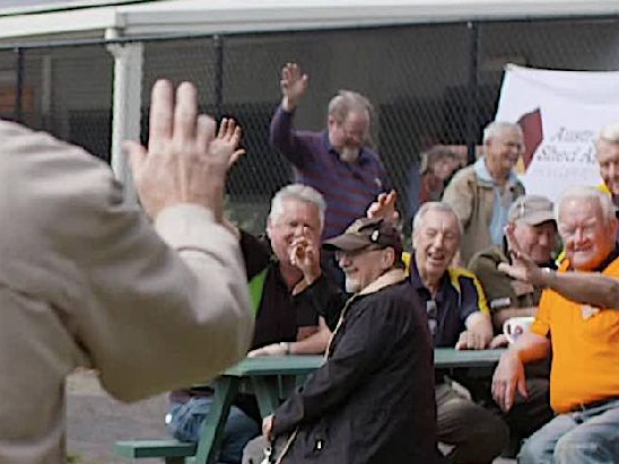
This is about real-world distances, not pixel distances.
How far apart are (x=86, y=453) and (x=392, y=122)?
16.5 ft

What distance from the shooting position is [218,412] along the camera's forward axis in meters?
7.35

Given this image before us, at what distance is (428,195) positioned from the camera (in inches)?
470

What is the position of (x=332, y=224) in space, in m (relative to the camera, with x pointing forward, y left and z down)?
(10.32, -0.13, -0.05)

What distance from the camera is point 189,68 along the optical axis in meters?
15.3

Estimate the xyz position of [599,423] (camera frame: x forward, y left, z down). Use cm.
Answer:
(684, -109, 72)

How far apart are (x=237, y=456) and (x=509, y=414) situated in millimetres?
1198

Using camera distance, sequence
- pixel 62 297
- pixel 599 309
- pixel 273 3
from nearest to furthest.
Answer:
pixel 62 297 → pixel 599 309 → pixel 273 3

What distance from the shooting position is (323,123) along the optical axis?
1529 cm

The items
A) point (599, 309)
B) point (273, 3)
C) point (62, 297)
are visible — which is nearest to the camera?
point (62, 297)

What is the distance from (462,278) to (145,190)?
5.97 metres

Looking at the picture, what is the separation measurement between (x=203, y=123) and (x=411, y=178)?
34.2 ft

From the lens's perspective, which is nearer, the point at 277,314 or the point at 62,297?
the point at 62,297

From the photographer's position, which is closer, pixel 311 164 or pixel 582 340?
pixel 582 340

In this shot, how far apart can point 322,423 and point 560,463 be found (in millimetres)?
924

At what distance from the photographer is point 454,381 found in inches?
317

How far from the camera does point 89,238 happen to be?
210 centimetres

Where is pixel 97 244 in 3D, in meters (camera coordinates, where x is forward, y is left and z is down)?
(2.11, 0.25, 0.01)

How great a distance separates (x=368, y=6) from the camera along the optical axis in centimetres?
1419

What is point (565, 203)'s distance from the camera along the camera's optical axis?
6.91 m

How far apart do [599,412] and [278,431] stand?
48.3 inches

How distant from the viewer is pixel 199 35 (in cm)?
1273

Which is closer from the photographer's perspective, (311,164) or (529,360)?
(529,360)
